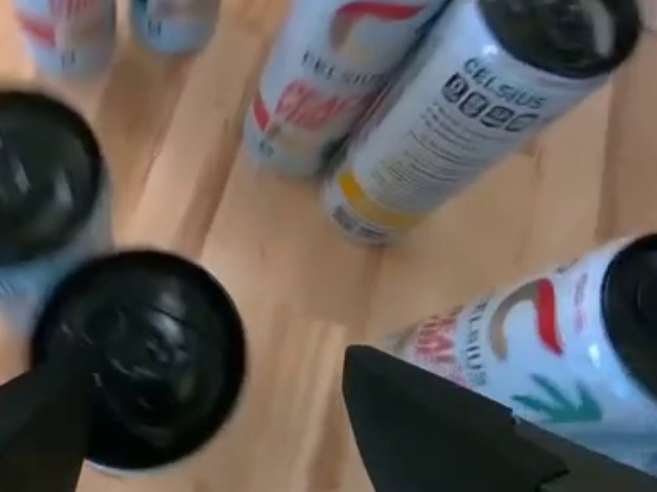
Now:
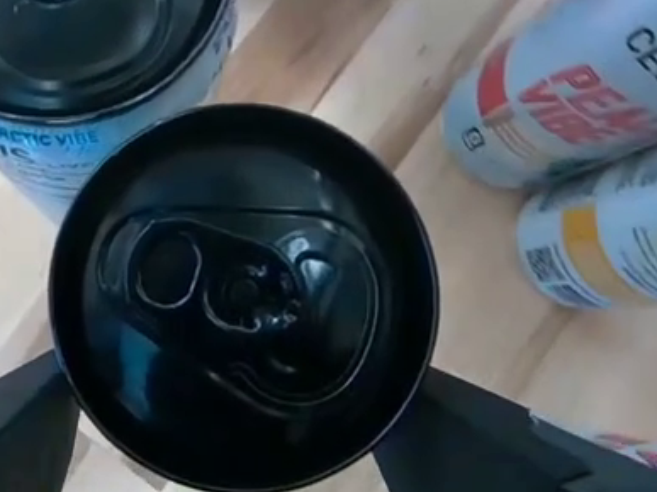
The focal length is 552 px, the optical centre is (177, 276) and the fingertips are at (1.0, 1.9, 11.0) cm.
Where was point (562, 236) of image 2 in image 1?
[344, 195]
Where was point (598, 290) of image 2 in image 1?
[381, 224]
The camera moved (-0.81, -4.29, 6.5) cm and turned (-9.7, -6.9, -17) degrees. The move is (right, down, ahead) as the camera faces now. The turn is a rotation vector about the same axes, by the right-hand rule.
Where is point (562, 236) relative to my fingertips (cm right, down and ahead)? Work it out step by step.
Same point in image 1: (344, 195)
Lens distortion: small
Corrected for the turn = (344, 195) rotated by (9.7, 6.9, 17) degrees = (458, 159)
Shift in x = 458 − 562 = -104 px
Pixels from centre = 458 − 177 = 281 px
Depth = (focal length × move right − pixels from centre × move ahead) ÷ shift = (552 × (-0.81) − 281 × 6.5) ÷ (-104) = (-447.12 − 1826.5) ÷ (-104) = -2273.62 ÷ (-104) = 21.9 cm
Right of the camera ≈ 15.5 cm
Down from the camera ≈ -1.6 cm
Offset = (right, down, depth) − fingertips = (15.5, -1.6, 21.9) − (1.0, 1.9, 11.0) = (14.5, -3.5, 10.9) cm
Between the fingers? no
